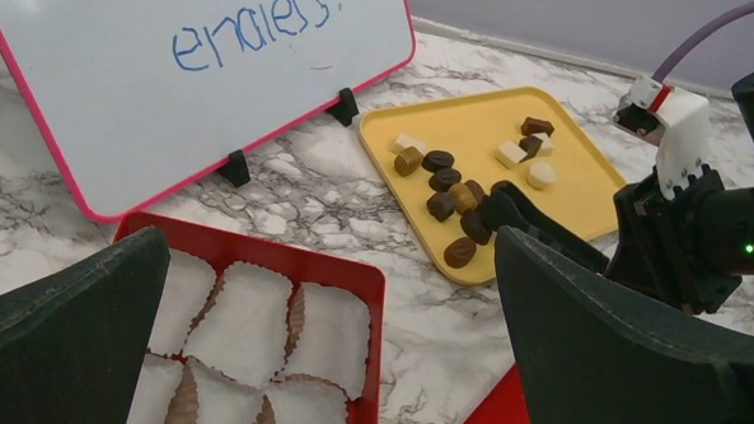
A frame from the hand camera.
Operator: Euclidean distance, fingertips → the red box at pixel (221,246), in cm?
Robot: I estimate 29.0 centimeters.
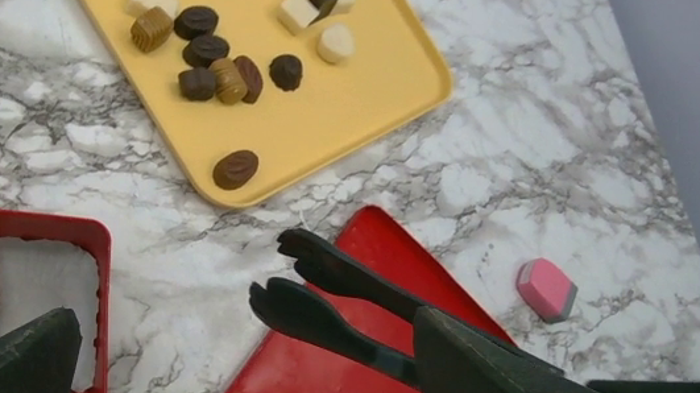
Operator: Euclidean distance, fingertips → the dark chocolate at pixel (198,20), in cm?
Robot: I estimate 33.9 centimeters.
